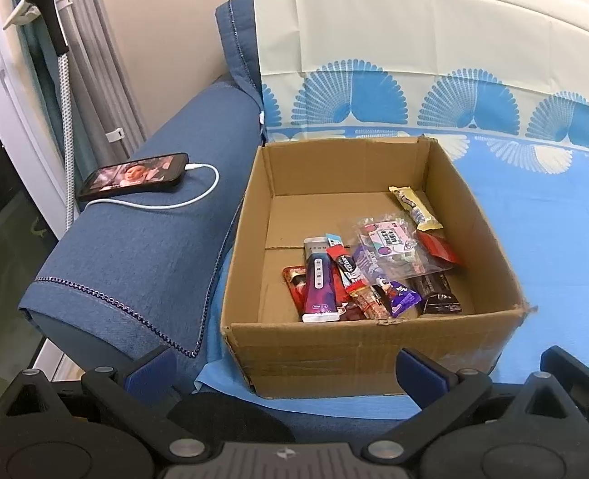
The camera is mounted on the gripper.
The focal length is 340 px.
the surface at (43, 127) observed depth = 79.2 cm.
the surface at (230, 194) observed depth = 50.7 cm.
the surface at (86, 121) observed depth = 73.6 cm.
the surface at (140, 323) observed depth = 29.9 cm.
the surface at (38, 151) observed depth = 83.6 cm.
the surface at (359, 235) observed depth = 46.3 cm.
